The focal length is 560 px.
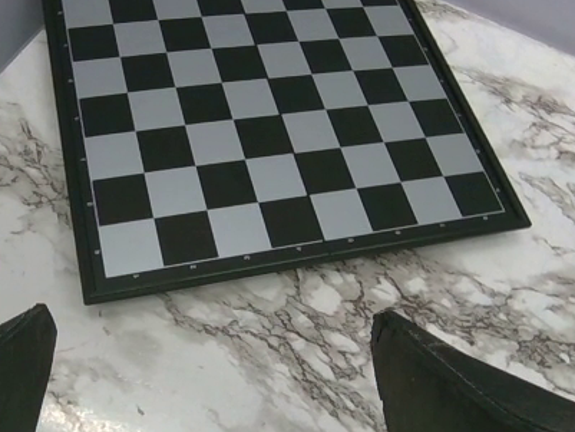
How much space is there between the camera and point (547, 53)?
0.562m

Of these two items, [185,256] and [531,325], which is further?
[531,325]

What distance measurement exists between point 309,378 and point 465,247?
160 millimetres

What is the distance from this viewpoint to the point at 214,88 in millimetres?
425

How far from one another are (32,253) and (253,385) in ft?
0.544

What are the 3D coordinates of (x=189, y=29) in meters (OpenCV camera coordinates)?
(-0.078, -0.148, 0.452)

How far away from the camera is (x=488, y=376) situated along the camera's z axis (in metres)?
0.100

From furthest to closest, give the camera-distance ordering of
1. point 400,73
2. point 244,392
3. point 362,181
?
1. point 400,73
2. point 362,181
3. point 244,392

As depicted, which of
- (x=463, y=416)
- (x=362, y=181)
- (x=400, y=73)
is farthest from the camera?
(x=400, y=73)

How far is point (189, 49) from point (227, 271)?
191mm

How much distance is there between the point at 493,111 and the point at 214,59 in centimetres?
24.5

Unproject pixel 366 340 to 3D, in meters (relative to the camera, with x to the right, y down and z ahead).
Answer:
(0.051, 0.082, 0.371)

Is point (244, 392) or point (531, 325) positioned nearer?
point (244, 392)

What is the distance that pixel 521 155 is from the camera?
1.595ft

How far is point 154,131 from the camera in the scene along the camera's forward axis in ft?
1.294

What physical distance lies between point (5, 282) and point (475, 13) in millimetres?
489

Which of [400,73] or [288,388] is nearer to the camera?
[288,388]

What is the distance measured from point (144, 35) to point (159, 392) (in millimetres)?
274

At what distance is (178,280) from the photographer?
0.341 meters

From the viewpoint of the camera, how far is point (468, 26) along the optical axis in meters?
0.558

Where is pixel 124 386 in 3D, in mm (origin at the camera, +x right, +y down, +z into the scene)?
(-97, 102, 322)

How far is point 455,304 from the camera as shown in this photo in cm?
40.0

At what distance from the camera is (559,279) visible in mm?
430
